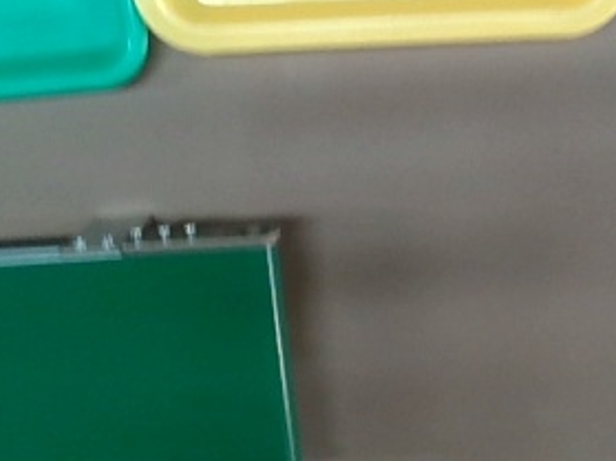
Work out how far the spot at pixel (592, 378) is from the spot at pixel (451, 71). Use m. 0.215 m
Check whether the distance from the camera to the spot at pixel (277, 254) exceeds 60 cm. No
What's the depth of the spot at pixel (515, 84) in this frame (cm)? 47.8 cm
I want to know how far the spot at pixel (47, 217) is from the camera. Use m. 0.536 m
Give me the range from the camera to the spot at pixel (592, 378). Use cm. 52.7 cm
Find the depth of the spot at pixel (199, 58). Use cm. 49.6 cm
